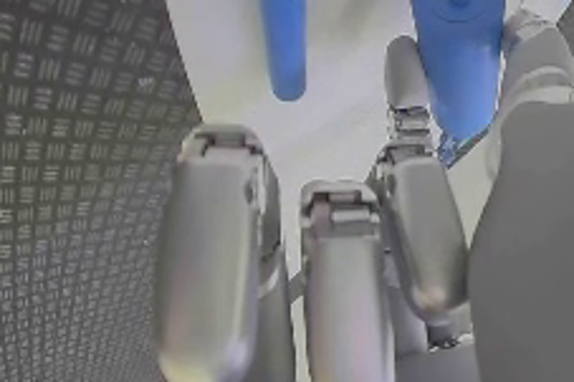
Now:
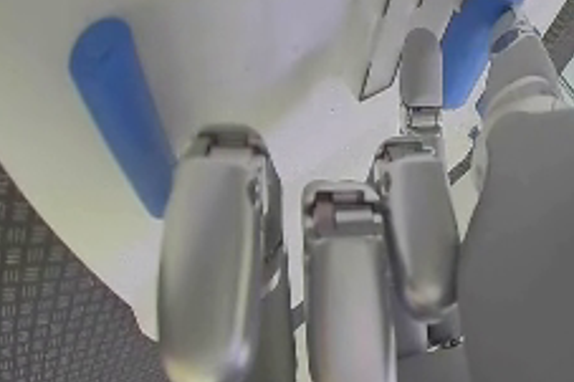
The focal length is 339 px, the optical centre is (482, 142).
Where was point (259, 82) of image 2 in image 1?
[367, 2]
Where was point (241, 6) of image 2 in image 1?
out of view
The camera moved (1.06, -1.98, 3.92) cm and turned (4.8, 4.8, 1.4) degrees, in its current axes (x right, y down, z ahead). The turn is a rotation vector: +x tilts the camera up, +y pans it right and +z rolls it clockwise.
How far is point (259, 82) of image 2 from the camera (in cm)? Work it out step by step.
Match in image 1: (367, 2)
Lens distortion: too large to triangulate
Depth by eye ≈ 9.5 cm
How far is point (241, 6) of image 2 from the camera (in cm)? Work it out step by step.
Match in image 1: out of view, so can't triangulate
Depth by eye ≈ 7.4 cm
